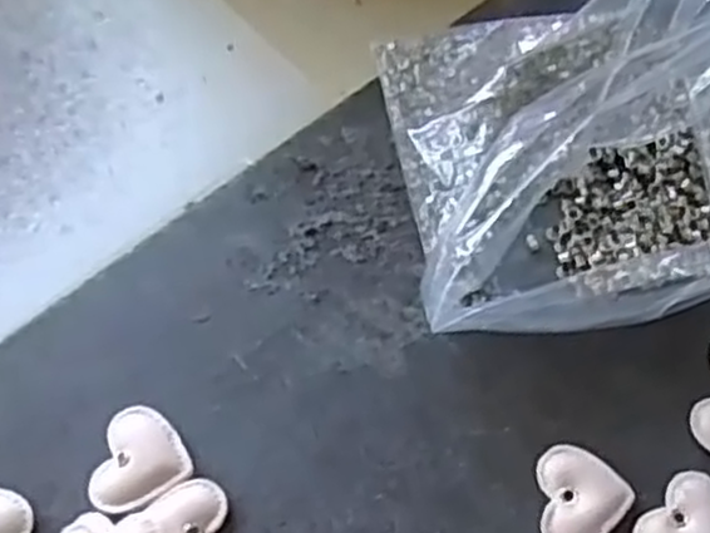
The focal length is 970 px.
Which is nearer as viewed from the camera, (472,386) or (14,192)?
(472,386)

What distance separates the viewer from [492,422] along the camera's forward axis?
0.324m

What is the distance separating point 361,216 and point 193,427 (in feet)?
0.318

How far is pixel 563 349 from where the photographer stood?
33.3 centimetres

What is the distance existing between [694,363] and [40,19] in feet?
0.952

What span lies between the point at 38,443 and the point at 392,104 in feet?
0.568

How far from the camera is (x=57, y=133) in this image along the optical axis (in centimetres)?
39.4

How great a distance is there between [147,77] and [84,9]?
43mm

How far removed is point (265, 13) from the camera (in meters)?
0.440

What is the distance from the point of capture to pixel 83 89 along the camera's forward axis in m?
0.403

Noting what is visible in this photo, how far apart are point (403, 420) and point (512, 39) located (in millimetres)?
157

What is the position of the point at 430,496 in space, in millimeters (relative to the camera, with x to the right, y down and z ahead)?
(25, 75, 315)

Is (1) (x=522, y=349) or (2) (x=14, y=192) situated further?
(2) (x=14, y=192)

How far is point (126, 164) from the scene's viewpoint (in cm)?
38.7

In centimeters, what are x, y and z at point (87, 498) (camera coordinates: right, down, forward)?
(-8.3, 7.4, 32.0)

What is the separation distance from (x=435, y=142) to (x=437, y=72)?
35mm

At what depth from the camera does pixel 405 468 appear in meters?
0.320

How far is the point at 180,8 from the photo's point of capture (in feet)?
1.376

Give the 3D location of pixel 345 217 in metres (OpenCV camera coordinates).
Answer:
(-0.002, -0.018, 0.365)

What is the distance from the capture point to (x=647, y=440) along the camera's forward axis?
314 millimetres
